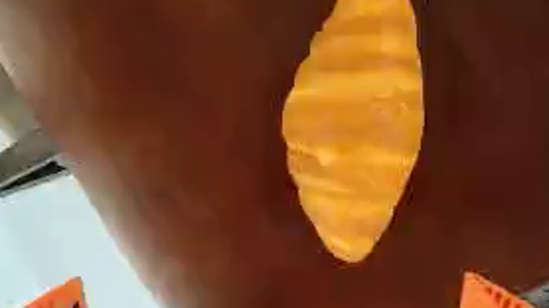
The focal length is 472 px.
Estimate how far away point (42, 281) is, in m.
1.236
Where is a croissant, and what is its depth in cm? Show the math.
Pixel: (358, 117)
Edges: (283, 114), (423, 114)
Size in the image = 423 - 283 = 140 px
True size ≈ 6.6 cm
Depth = focal length × true size / size in the image = 472 × 6.6 / 140 = 22.3 cm
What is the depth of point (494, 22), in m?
0.232
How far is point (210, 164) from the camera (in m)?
0.280
